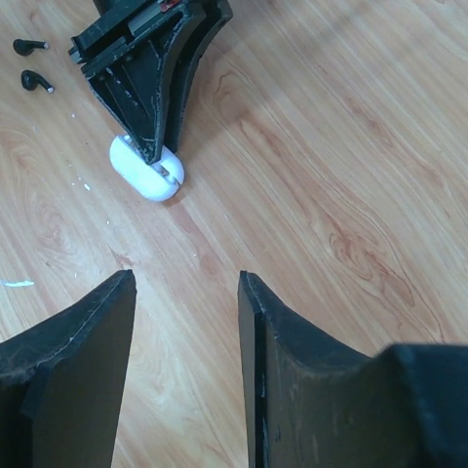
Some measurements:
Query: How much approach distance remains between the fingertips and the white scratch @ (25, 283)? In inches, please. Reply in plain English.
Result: Along the gripper's pointing direction, the white scratch @ (25, 283) lies ahead of the fingertips by 4.8 inches.
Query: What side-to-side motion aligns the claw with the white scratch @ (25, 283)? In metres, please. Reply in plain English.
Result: To line the gripper up with the white scratch @ (25, 283), it needs to move 0.149 metres left.
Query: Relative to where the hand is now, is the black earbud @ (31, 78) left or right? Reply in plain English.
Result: Relative to the end effector, the black earbud @ (31, 78) falls on the left.
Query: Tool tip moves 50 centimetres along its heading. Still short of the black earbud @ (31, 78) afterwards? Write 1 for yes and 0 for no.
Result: 0
